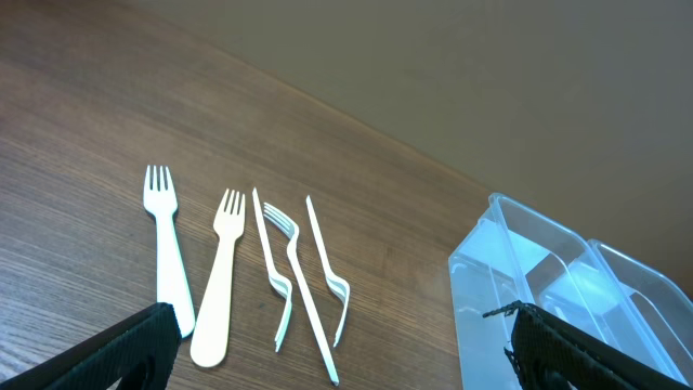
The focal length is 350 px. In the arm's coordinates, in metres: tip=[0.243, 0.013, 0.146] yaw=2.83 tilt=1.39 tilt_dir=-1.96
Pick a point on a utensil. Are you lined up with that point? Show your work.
Utensil: at (210, 337)
Where the gripper would land if lowered straight down: below the picture
Error right in the picture ≈ -0.026 m
Error up in the picture ≈ 0.073 m
Picture right, in the arm's axes = (cos(yaw), sin(yaw)) = (cos(2.83), sin(2.83)) = (-0.952, 0.307)
Picture up, in the arm's axes = (-sin(yaw), cos(yaw)) = (-0.307, -0.952)
Move = error right × picture right + error up × picture up = -0.026 × (-0.952, 0.307) + 0.073 × (-0.307, -0.952) = (0.002, -0.077) m
Goal = tip + move = (0.243, 0.013) + (0.002, -0.077) = (0.245, -0.064) m
Length of the move = √(0.002² + (-0.077)²) = 0.077 m
Lined up (within 0.02 m)? 0.077 ≥ 0.02, so no
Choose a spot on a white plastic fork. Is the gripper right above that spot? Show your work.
White plastic fork: at (279, 282)
Where the gripper would land if lowered straight down: below the picture
Error right in the picture ≈ 0.012 m
Error up in the picture ≈ 0.131 m
Picture right, in the arm's axes = (cos(yaw), sin(yaw)) = (cos(2.83), sin(2.83)) = (-0.952, 0.307)
Picture up, in the arm's axes = (-sin(yaw), cos(yaw)) = (-0.307, -0.952)
Move = error right × picture right + error up × picture up = 0.012 × (-0.952, 0.307) + 0.131 × (-0.307, -0.952) = (-0.052, -0.121) m
Goal = tip + move = (0.243, 0.013) + (-0.052, -0.121) = (0.191, -0.108) m
Length of the move = √((-0.052)² + (-0.121)²) = 0.132 m
Lined up (within 0.02 m)? 0.132 ≥ 0.02, so no
